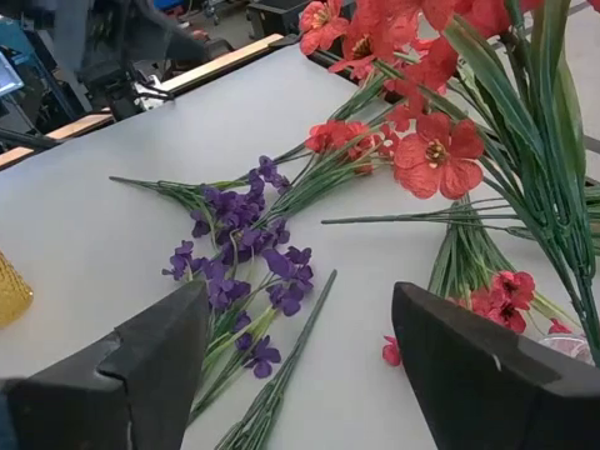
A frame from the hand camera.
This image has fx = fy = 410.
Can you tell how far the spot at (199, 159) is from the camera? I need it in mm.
approx. 611 millimeters
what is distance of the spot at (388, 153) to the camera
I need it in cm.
approx. 49.7 centimeters
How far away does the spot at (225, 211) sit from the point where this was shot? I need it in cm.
approx. 46.9 centimeters
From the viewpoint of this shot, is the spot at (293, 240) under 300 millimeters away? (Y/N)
N
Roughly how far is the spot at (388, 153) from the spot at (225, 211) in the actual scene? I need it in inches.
approx. 8.1 inches
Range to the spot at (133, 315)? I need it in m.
approx. 0.412 meters
